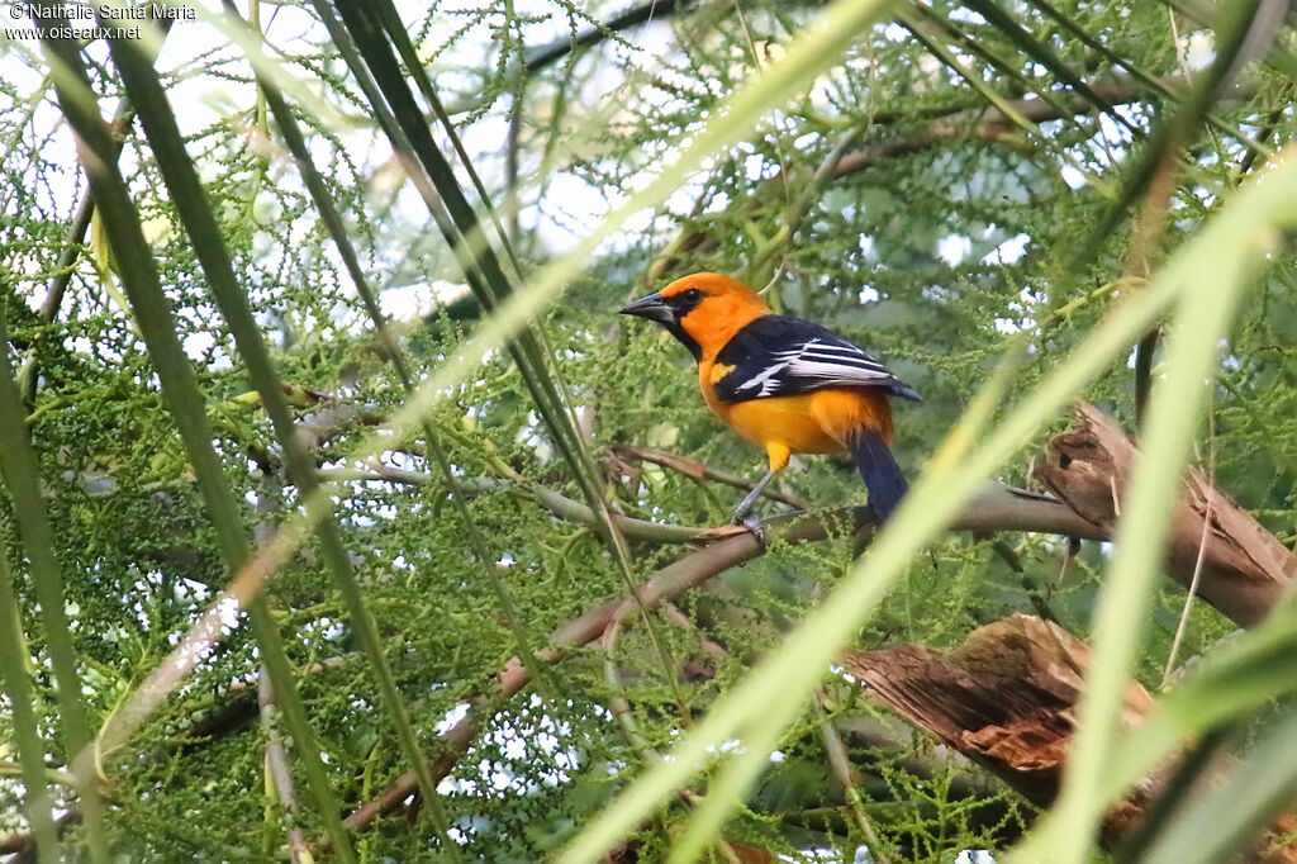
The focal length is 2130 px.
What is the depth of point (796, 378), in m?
1.614
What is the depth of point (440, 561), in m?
1.154
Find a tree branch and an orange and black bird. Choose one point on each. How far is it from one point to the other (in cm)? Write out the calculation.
Tree branch: pixel (702, 573), depth ≈ 128.6 cm
Orange and black bird: pixel (785, 381), depth ≈ 161.6 cm
Difference across the image ≈ 14.2 cm
Depth difference = 161.6 − 128.6 = 33.0 cm
Straight-line distance = √(difference across the image² + depth difference²) = √(14.2² + 33.0²) = 35.9 cm
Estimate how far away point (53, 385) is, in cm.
112.6
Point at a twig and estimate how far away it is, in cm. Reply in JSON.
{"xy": [706, 473], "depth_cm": 140.3}
